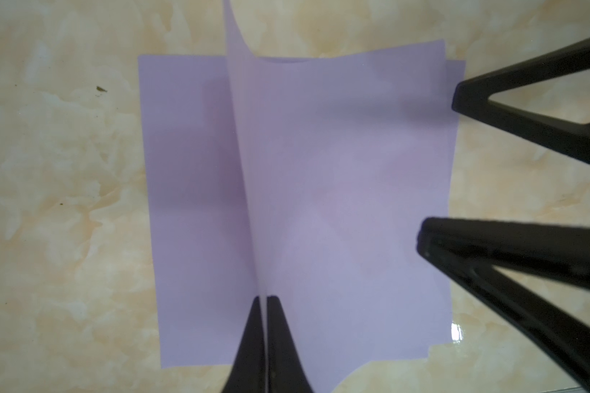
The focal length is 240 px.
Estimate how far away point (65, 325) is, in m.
0.167
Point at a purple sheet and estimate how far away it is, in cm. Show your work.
Pixel: (341, 128)
Edge pixels: (147, 180), (448, 194)
Size in the image = sqrt((448 - 147)^2 + (194 - 180)^2) = 301 px
True size ≈ 19.7 cm
Distance from the camera = focal length * true size / size in the image = 240 * 19.7 / 301 = 15.7 cm
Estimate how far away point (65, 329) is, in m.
0.168
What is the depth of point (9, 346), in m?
0.168
